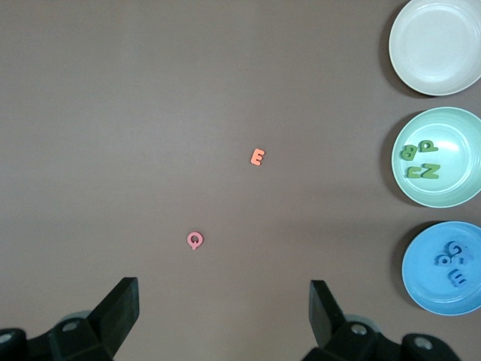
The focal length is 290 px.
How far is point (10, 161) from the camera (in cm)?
63.9
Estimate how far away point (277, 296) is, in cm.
63.6
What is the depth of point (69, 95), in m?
0.62
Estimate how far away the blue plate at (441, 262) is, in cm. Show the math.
Actual span ≈ 19.4 cm
Opposite edges: (441, 222), (441, 314)
Span in the image = 314 - 222 = 92 px
Distance = focal length · actual span / span in the image = 290 · 19.4 / 92 = 61.2 cm
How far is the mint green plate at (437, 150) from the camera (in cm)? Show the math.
Actual span ≈ 19.5 cm
Opposite edges: (436, 108), (436, 207)
Span in the image = 207 - 108 = 99 px
Distance = focal length · actual span / span in the image = 290 · 19.5 / 99 = 57.1 cm
